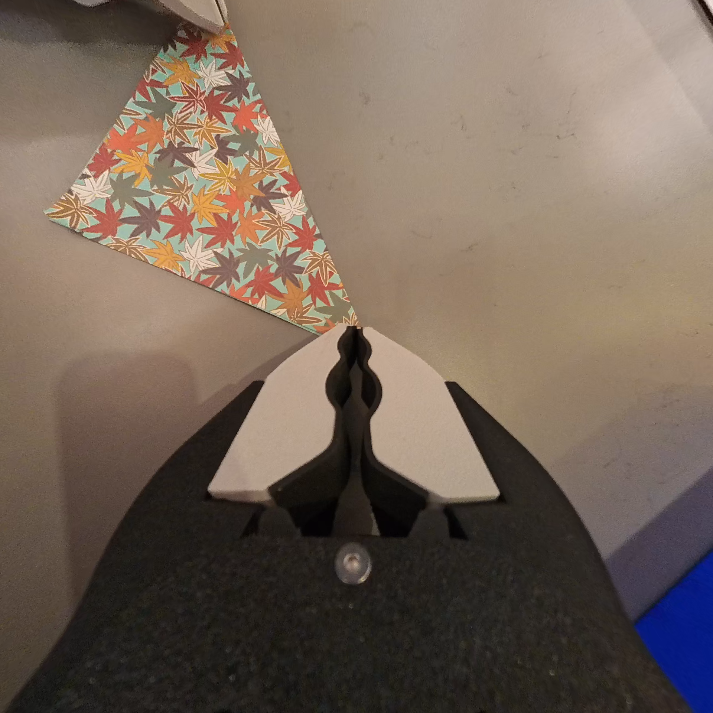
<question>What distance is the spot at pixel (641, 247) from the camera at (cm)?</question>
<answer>18.2 centimetres.</answer>
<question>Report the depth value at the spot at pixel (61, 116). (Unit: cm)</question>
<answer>13.6 centimetres.</answer>
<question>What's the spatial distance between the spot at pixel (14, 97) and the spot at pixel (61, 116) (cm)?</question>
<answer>2.0 centimetres.</answer>
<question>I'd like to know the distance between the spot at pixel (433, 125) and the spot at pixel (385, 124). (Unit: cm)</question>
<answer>2.9 centimetres.</answer>
